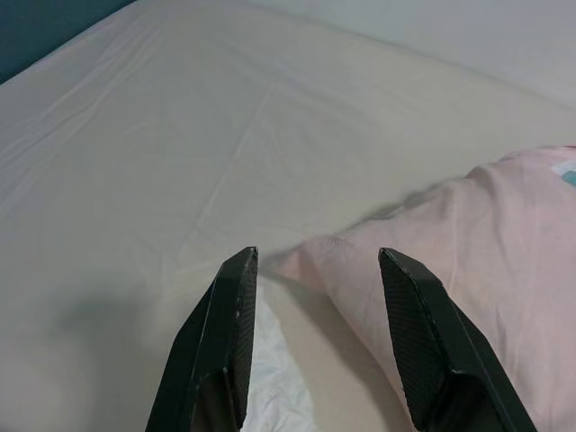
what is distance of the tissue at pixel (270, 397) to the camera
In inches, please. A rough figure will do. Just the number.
13
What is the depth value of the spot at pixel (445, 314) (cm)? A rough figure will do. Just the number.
8
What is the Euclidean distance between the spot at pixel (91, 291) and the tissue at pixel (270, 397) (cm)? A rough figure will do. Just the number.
22
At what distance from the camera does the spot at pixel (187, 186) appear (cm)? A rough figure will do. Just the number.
49
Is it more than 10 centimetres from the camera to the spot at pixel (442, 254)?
Yep.
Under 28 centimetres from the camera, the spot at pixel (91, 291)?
Nope.
